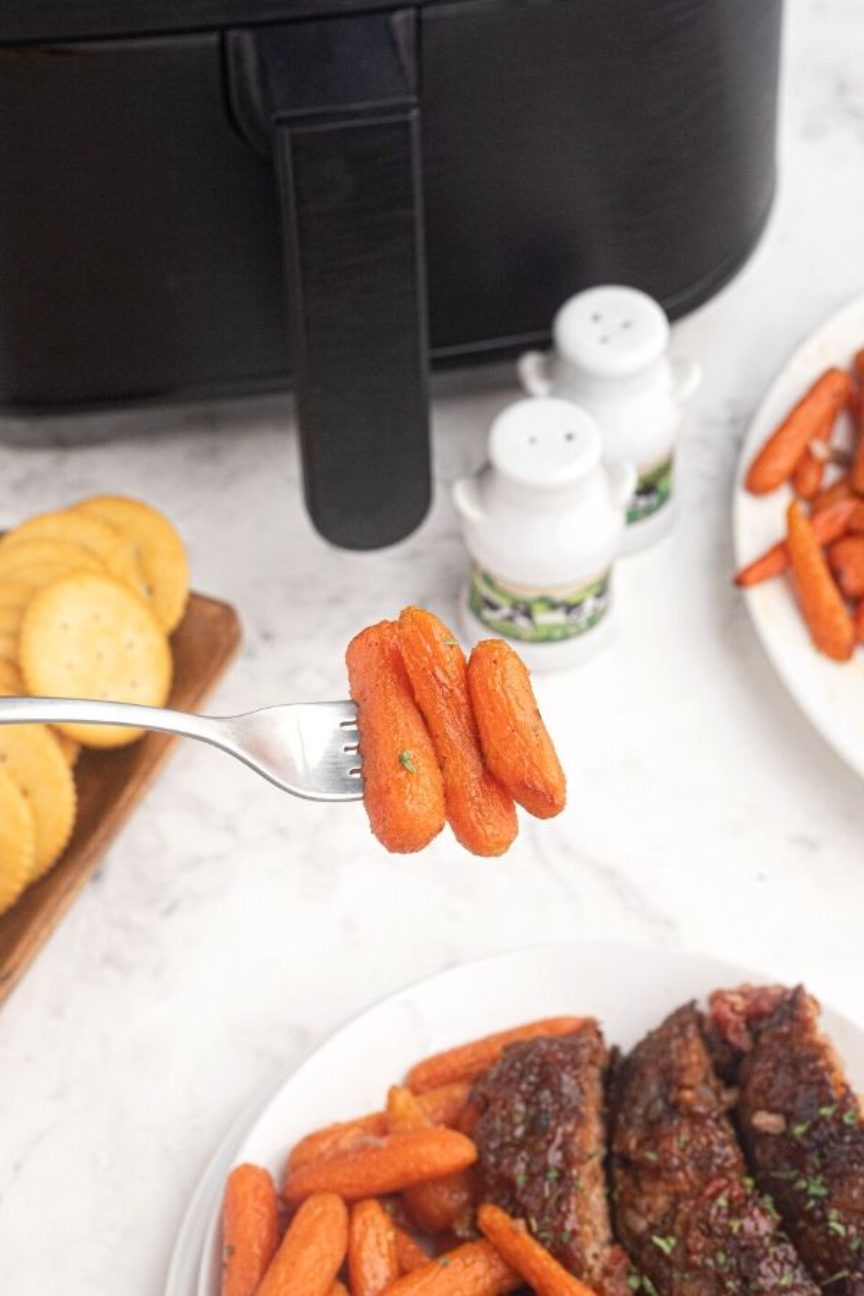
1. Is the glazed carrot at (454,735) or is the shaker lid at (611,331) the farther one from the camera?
the shaker lid
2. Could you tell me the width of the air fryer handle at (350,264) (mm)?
36 millimeters
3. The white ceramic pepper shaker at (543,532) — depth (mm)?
786 millimeters
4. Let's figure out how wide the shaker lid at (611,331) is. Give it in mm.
34 millimeters
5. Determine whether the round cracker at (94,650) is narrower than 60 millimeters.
yes
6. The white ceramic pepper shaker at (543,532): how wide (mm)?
46 millimeters
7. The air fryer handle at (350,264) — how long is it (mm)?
139 millimeters
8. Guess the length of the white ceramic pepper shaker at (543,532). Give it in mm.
78 millimeters
